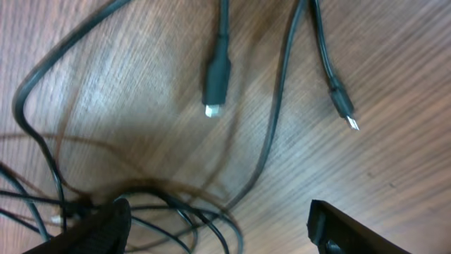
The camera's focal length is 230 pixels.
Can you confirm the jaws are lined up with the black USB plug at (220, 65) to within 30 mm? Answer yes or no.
No
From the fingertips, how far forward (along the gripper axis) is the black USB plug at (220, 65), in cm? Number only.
3.7
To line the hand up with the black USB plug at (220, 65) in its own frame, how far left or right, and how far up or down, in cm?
left 0.1, up 5.3
